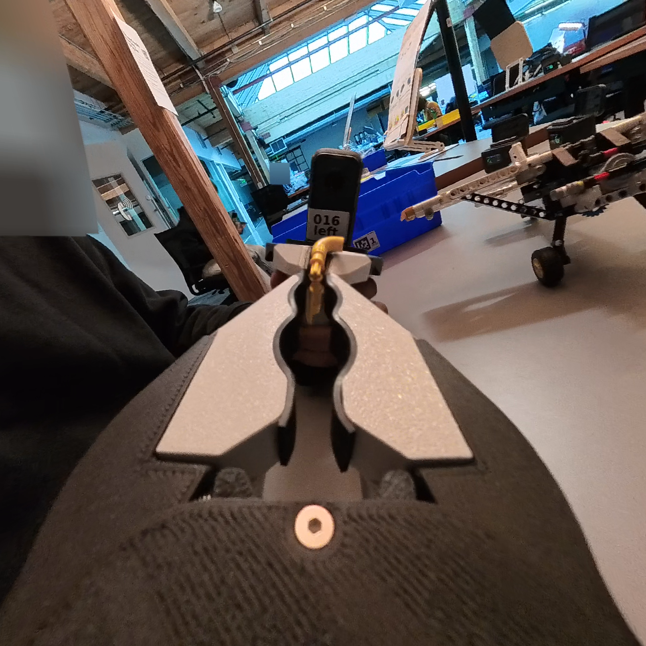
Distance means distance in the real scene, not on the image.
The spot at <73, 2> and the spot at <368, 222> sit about 2044mm from each other.
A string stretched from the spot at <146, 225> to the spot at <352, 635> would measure 5397mm.
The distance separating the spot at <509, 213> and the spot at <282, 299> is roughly 465mm.
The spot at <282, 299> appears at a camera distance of 111mm.
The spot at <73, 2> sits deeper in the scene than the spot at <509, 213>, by 950mm.
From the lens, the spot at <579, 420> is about 173mm away.
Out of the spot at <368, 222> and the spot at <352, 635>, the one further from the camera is the spot at <368, 222>.
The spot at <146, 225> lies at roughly 4553mm from the camera.
